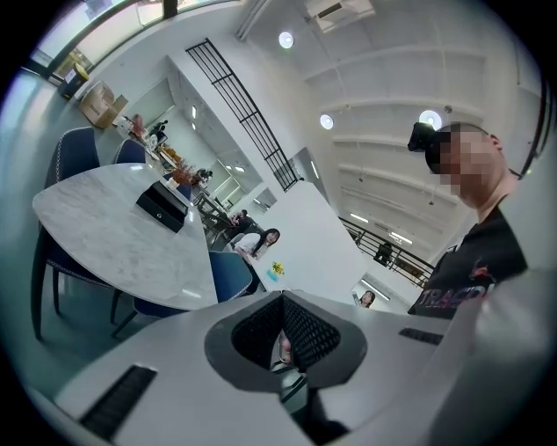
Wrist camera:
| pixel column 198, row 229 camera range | 33.6 in. |
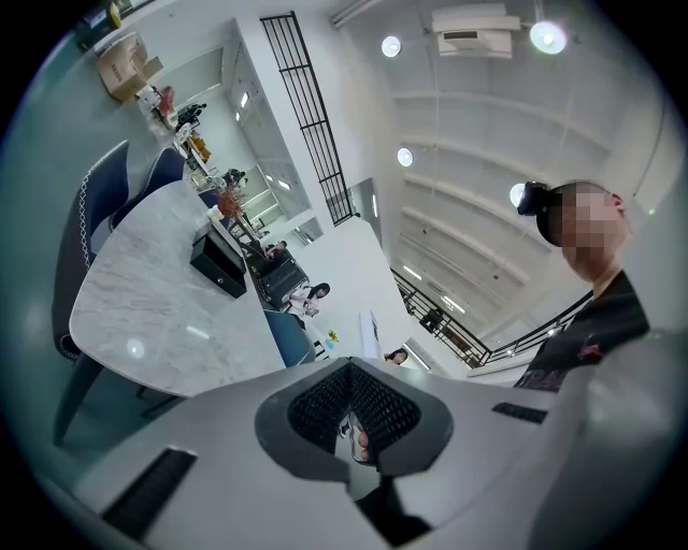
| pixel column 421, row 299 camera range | 181.6 in. |
